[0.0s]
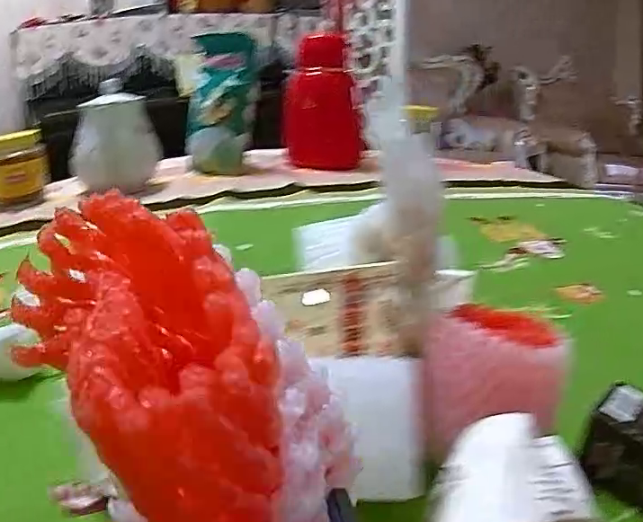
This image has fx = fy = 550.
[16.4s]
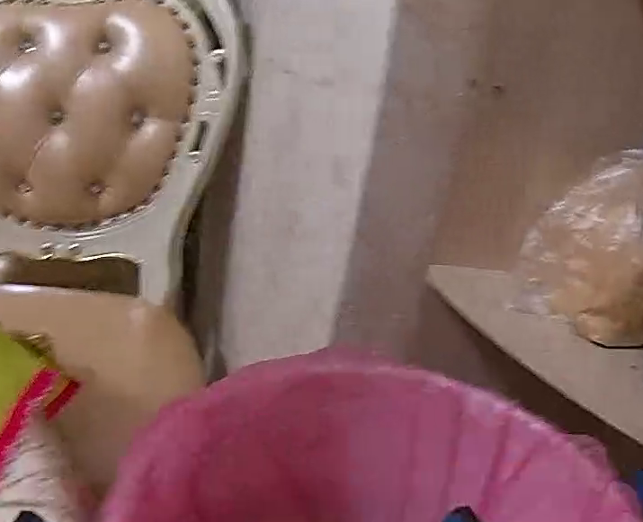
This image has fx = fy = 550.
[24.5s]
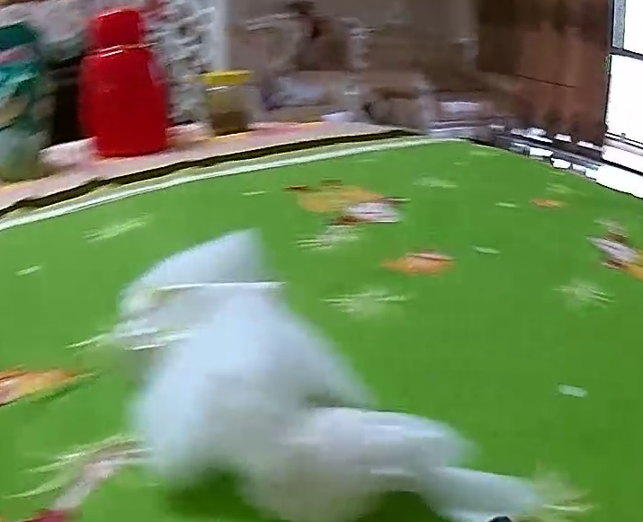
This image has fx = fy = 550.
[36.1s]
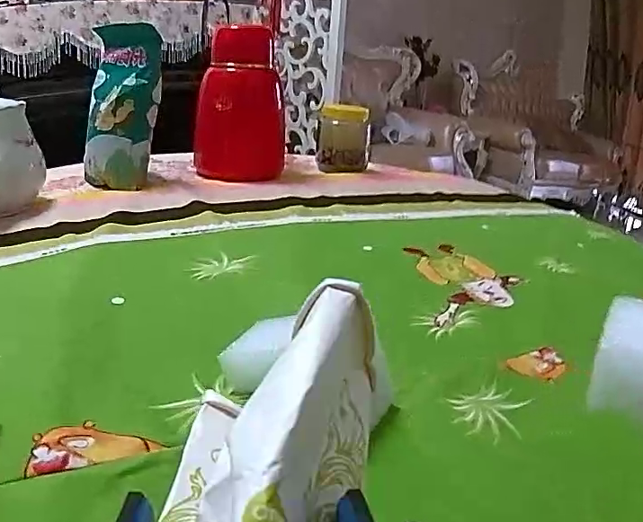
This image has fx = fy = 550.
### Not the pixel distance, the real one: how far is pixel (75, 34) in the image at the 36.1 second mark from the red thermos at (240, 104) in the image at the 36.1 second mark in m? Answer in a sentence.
As the crow flies, pixel (75, 34) in the image at the 36.1 second mark to the red thermos at (240, 104) in the image at the 36.1 second mark is 1.807 meters.

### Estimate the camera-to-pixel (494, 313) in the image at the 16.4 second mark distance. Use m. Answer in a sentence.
The camera is separated from pixel (494, 313) in the image at the 16.4 second mark by 0.362 meters.

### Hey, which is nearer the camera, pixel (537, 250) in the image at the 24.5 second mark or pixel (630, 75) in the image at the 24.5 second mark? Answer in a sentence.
Looking at pixel (537, 250) in the image at the 24.5 second mark and pixel (630, 75) in the image at the 24.5 second mark, the camera sits closer to pixel (537, 250) in the image at the 24.5 second mark.

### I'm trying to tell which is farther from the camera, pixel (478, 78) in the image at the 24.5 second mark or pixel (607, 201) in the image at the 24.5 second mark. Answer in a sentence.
Ranking pixel (478, 78) in the image at the 24.5 second mark and pixel (607, 201) in the image at the 24.5 second mark by depth, the farther comes out as pixel (478, 78) in the image at the 24.5 second mark.

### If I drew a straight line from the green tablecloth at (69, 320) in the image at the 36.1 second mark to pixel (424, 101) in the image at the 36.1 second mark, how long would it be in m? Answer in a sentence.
The real-world distance between the green tablecloth at (69, 320) in the image at the 36.1 second mark and pixel (424, 101) in the image at the 36.1 second mark is approximately 3.816 meters.

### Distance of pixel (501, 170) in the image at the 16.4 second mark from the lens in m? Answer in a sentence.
The camera sees pixel (501, 170) in the image at the 16.4 second mark at a depth of 0.385 meters.

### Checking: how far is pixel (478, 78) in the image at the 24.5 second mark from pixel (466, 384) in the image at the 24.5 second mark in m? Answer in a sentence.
The segment joining pixel (478, 78) in the image at the 24.5 second mark and pixel (466, 384) in the image at the 24.5 second mark has a length of 5.679 meters.

